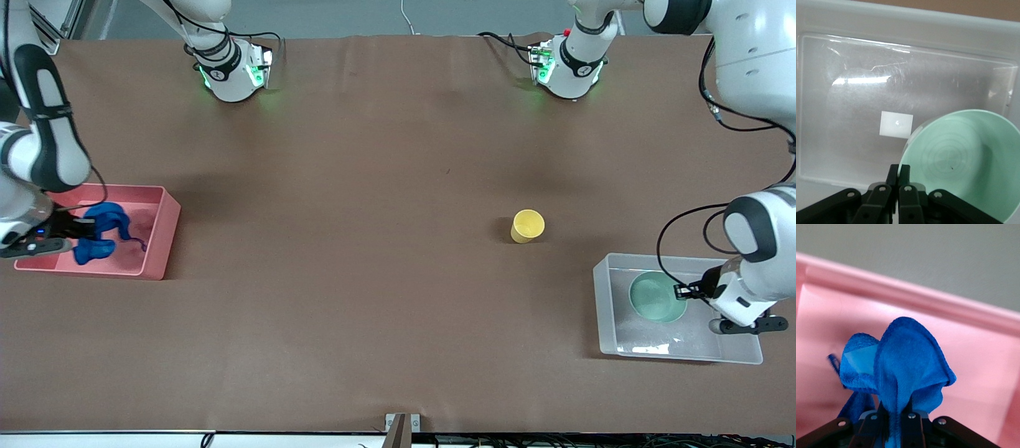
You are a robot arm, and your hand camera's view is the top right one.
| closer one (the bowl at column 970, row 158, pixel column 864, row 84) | bowl at column 970, row 158 |
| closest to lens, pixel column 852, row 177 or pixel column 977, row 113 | pixel column 977, row 113 |
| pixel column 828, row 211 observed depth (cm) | 10 |
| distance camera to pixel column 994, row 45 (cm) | 19 |
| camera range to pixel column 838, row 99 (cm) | 26 |
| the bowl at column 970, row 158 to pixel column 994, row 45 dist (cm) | 13 |
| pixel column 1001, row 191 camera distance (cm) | 17 |
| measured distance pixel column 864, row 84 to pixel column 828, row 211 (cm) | 18 |
